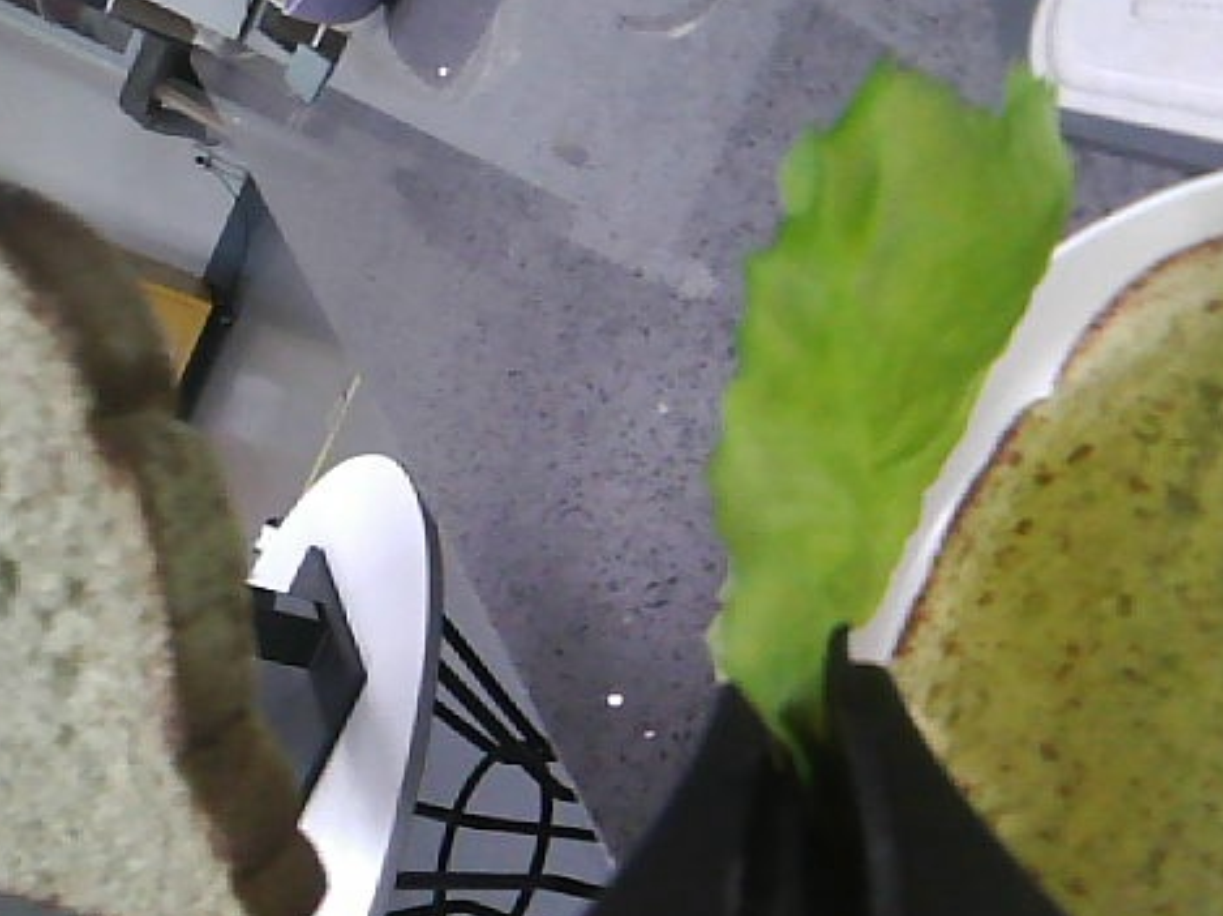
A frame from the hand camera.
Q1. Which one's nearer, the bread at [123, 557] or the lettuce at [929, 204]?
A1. Pretty sure it's the lettuce.

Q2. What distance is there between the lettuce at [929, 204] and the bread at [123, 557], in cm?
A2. Looks like 13.9 centimeters.

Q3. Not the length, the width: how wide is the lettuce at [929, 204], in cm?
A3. About 2.3 centimeters across.

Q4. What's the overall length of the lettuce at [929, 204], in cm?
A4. Estimated 5.4 centimeters.

